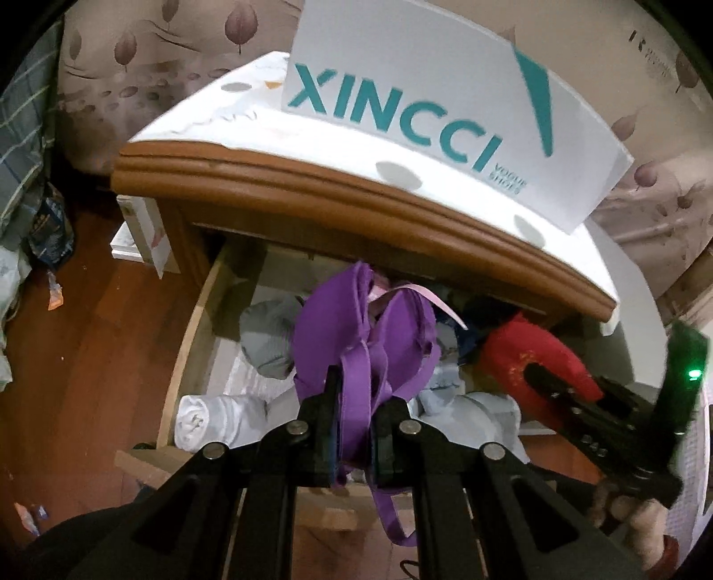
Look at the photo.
**Question:** How far does the camera sit from the spot at pixel (265, 388)?
**Answer:** 282mm.

**Question:** Based on this photo, what's the distance between the spot at pixel (204, 252) and the spot at pixel (487, 227)?
**Answer:** 254mm.

**Question:** camera to the spot at pixel (487, 227) distance pls
**Answer:** 154mm.

**Question:** distance camera the spot at pixel (303, 77)
**Answer:** 140mm.

